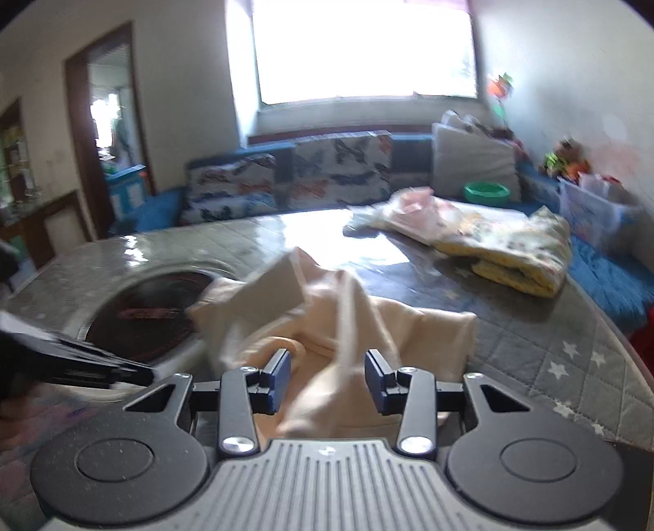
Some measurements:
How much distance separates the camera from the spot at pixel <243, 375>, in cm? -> 8.9 cm
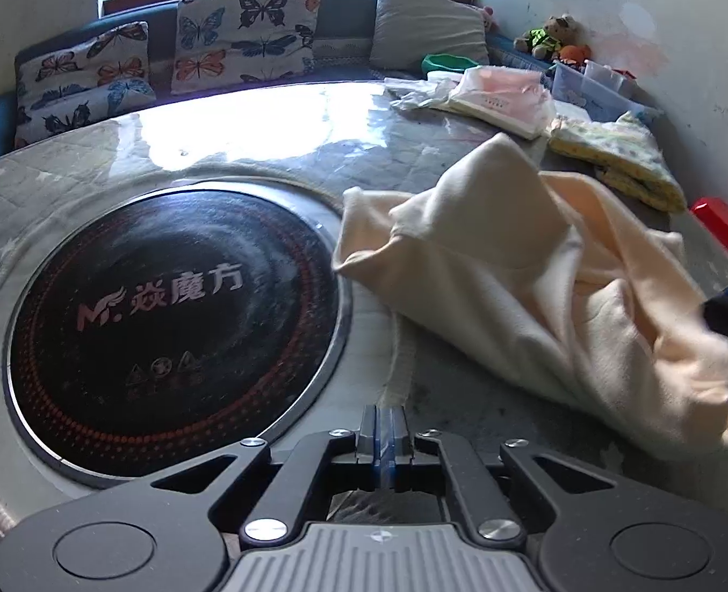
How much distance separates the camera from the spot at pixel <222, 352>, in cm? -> 20.2 cm
